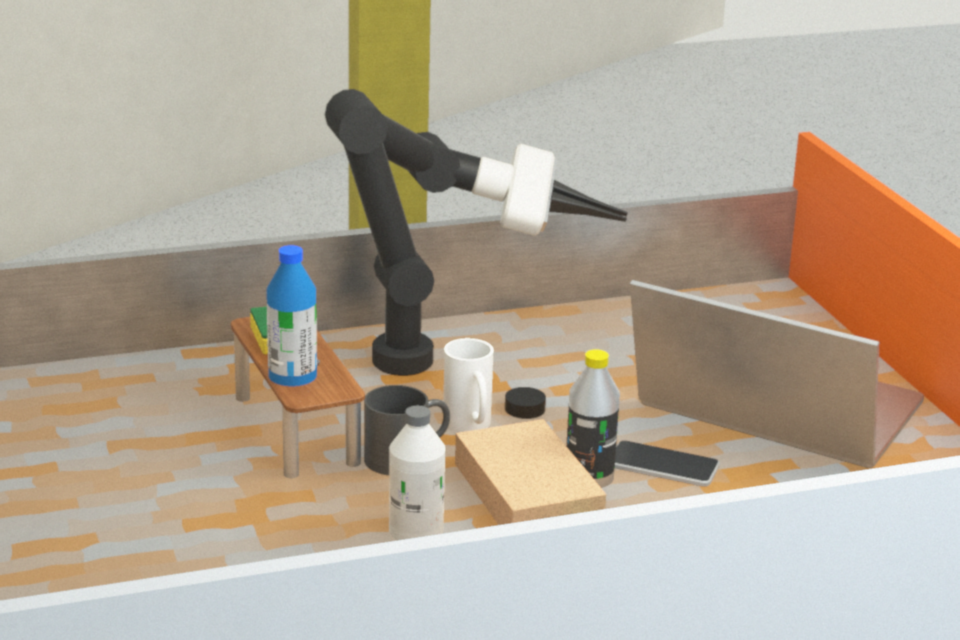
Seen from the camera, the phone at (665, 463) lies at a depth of 244 cm.
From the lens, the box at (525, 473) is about 233 cm away.
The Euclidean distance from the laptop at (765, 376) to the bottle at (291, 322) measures 64 cm.
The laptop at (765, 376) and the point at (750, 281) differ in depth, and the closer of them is the laptop at (765, 376).
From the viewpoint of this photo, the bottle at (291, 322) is 234 cm away.
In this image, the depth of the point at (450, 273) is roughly 282 cm.
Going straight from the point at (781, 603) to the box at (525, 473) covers 50 cm.
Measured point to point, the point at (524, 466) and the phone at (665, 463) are 21 cm apart.
